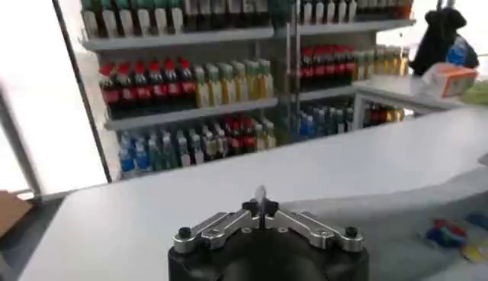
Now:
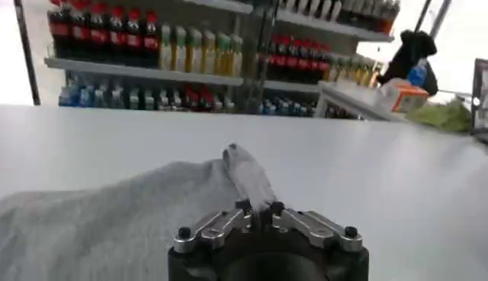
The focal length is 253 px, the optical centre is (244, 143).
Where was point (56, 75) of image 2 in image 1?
[109, 135]
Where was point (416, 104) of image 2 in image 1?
[467, 85]
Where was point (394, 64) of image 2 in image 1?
[424, 47]
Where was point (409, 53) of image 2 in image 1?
[438, 32]
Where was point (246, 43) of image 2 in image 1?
[273, 63]
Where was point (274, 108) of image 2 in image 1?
[311, 118]
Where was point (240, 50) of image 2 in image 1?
[269, 71]
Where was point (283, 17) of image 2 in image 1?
[303, 31]
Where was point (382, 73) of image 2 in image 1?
[411, 58]
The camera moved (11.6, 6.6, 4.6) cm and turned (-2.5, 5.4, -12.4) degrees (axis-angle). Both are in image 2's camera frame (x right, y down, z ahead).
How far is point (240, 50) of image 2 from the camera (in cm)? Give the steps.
Same point in image 1: (269, 71)
Lens distortion: small
Corrected for the turn = (269, 71) rotated by (2.5, -5.4, 12.4) degrees = (262, 64)
Disparity in x = 262 − 240 = 22 px
Pixels from centre = 262 − 244 = 18 px
Depth = (focal length × move right − pixels from centre × move ahead) / disparity = (253 × 11.6 − 18 × 4.6) / 22 = (2934.8 − 82.8) / 22 = 2852 / 22 = 129.6 cm
